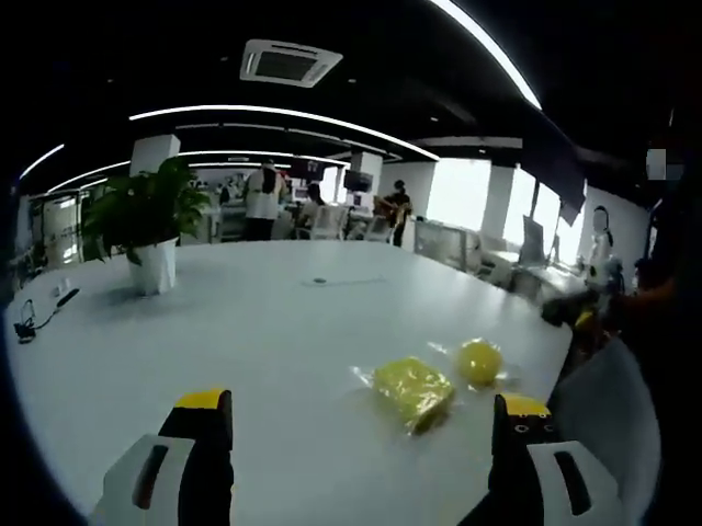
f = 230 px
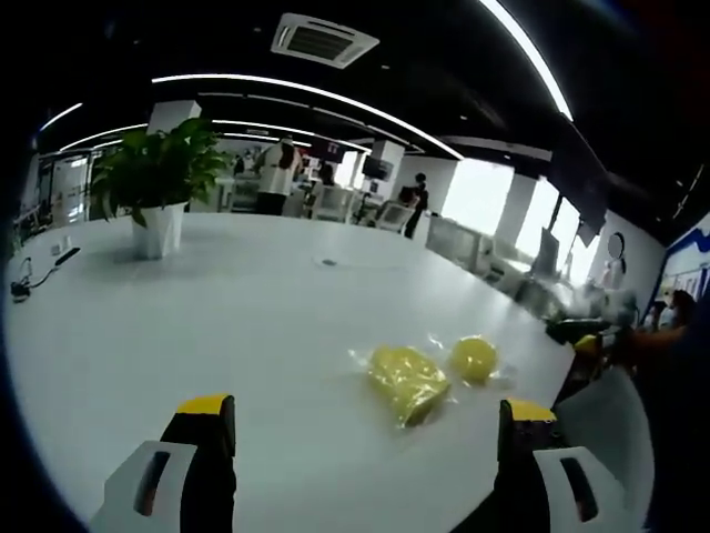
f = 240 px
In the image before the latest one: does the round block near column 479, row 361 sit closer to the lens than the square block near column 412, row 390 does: No
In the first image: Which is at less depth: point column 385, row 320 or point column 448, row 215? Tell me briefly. Looks like point column 385, row 320.
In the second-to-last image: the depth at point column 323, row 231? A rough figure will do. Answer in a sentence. I'd say 2796 millimeters.
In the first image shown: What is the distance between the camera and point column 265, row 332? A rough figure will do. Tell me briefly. Roughly 372 millimeters.
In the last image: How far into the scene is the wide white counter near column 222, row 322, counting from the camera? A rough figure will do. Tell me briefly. Looks like 296 millimeters.
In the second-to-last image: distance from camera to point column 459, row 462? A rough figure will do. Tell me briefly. About 183 millimeters from the camera.
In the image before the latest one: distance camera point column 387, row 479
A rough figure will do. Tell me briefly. Roughly 167 millimeters.
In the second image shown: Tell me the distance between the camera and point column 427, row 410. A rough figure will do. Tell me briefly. Roughly 236 millimeters from the viewpoint.
